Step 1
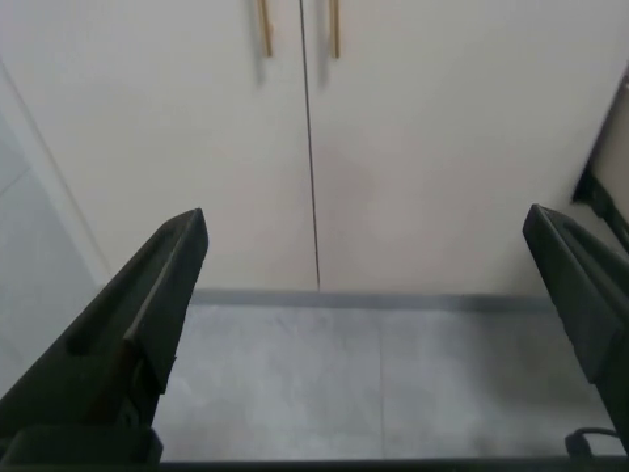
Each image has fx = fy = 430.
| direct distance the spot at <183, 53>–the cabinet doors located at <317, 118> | 17.5 centimetres |
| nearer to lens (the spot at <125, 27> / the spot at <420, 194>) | The spot at <125, 27> |
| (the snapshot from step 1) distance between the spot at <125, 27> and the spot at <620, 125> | 60.4 centimetres |
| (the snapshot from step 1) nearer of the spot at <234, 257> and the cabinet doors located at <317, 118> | The cabinet doors located at <317, 118> |
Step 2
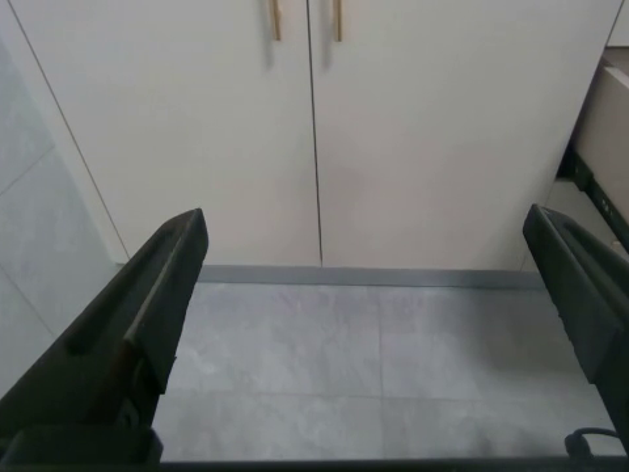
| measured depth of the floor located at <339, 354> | 81.4 centimetres |
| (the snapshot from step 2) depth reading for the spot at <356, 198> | 71.9 centimetres |
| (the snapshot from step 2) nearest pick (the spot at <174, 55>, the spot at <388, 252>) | The spot at <174, 55> |
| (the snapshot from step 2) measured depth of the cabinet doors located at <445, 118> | 60.9 centimetres |
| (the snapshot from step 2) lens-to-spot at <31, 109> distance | 64.1 centimetres |
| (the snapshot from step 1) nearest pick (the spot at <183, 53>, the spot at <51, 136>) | The spot at <183, 53> |
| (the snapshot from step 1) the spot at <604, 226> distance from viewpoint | 61.2 centimetres |
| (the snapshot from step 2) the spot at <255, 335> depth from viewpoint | 85.9 centimetres |
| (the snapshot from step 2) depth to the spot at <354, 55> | 56.1 centimetres |
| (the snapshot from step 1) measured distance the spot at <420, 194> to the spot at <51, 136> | 51.6 centimetres |
